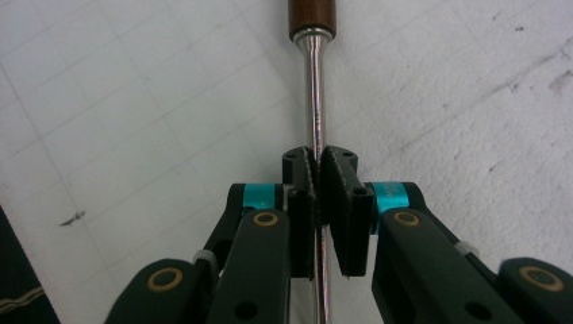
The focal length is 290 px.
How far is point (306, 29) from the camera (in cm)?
9.3
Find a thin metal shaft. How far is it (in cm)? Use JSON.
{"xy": [314, 88], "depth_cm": 9.8}
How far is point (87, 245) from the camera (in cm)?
11.4
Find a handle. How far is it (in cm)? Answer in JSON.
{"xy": [311, 18], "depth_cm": 9.0}
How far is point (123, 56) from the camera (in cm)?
11.9
